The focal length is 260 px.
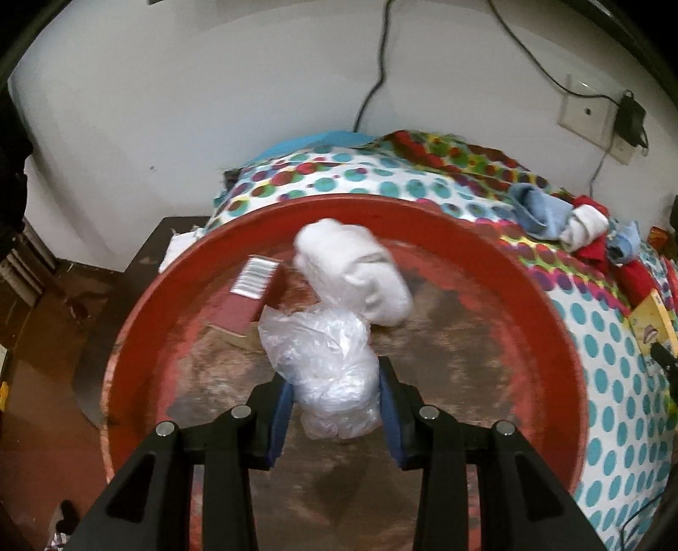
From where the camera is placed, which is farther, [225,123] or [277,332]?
[225,123]

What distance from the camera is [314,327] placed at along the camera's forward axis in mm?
110

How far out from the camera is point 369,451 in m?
0.13

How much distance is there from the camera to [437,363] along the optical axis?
162mm

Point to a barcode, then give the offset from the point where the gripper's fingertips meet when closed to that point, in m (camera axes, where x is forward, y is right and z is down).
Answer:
(254, 293), offset (0.038, -0.053, -0.034)

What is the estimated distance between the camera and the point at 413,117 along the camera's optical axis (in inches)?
10.98

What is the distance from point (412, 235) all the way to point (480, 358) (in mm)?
118

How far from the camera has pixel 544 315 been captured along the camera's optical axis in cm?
14.2

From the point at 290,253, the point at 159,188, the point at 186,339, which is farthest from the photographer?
the point at 159,188

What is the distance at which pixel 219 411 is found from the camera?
15.0cm

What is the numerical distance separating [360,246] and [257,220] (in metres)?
0.10

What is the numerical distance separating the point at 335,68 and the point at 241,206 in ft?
0.73

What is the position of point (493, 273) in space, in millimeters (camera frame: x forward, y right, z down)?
(180, 127, -14)

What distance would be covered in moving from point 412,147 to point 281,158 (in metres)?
0.18

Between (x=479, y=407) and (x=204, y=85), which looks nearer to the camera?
(x=479, y=407)

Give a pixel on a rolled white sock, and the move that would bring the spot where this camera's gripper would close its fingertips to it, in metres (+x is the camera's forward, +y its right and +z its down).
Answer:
(356,276), offset (0.025, 0.014, -0.044)

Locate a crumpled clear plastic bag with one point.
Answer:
(326, 365)

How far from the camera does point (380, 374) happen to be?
0.11 m

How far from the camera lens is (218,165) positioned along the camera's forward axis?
16.14 inches

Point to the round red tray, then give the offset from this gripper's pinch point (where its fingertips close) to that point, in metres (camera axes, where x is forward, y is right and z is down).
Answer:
[547,322], offset (0.009, 0.154, -0.012)

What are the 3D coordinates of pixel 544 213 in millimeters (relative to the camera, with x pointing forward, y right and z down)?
(206, 231, -86)
